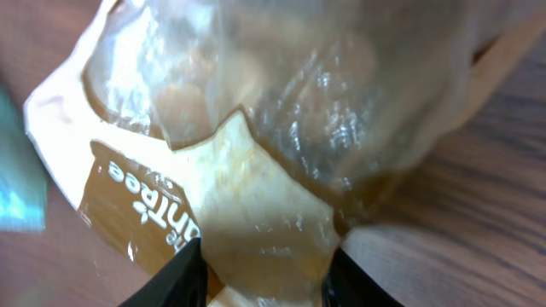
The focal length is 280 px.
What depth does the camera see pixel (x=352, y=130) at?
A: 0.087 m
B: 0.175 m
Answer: A
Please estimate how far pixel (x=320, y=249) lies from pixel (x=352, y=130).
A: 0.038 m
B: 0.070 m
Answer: A
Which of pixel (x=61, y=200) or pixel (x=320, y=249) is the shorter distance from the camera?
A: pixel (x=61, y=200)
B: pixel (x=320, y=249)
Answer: B
